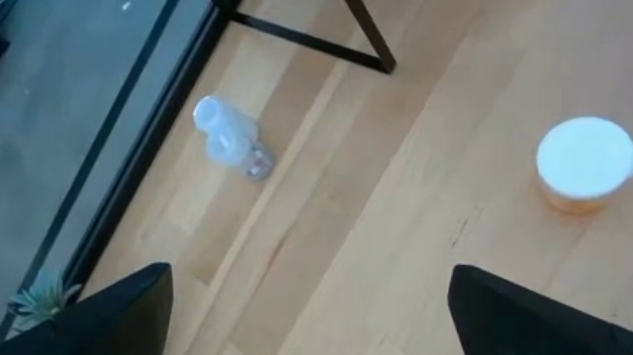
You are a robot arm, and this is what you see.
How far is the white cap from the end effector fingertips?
218 millimeters
